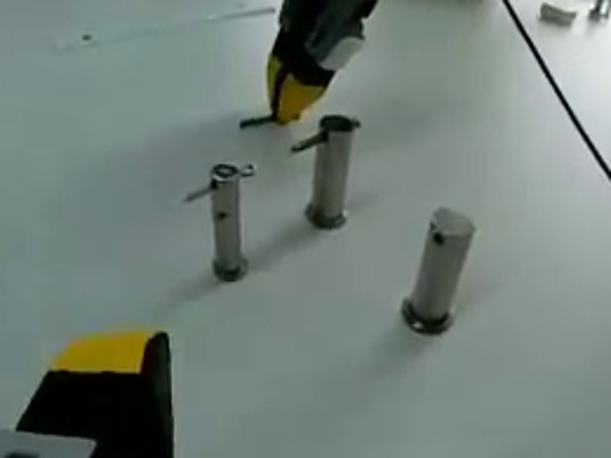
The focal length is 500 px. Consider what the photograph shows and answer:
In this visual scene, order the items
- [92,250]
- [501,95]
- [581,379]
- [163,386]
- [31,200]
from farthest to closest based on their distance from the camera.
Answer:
1. [501,95]
2. [31,200]
3. [92,250]
4. [581,379]
5. [163,386]

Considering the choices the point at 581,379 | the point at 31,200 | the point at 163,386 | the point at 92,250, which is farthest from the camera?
the point at 31,200

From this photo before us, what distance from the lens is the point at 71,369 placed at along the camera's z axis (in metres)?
0.096

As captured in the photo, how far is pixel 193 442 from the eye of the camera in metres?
0.192

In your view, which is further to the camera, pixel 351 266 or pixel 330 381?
pixel 351 266

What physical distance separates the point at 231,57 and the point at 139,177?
0.210 metres

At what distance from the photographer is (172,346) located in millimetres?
227

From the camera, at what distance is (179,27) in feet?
1.730

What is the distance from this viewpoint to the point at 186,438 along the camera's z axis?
0.193m

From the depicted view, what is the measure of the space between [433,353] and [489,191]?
155mm

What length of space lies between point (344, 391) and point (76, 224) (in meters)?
0.179

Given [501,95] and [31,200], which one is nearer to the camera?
[31,200]

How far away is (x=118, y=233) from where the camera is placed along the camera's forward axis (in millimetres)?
278

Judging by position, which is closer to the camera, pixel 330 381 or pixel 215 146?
pixel 330 381

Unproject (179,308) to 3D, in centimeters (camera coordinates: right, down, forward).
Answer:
(-6.4, 4.1, 24.4)

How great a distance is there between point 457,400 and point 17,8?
665mm

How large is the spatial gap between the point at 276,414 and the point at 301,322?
0.175ft

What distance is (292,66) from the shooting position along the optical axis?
34.9cm

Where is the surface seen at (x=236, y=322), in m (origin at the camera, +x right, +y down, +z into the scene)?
(-0.035, 0.046, 0.241)

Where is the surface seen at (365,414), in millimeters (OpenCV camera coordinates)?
(22, 82, 207)

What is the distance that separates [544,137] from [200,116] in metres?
0.302

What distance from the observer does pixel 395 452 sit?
0.193 meters

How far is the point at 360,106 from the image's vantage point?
42.1 cm
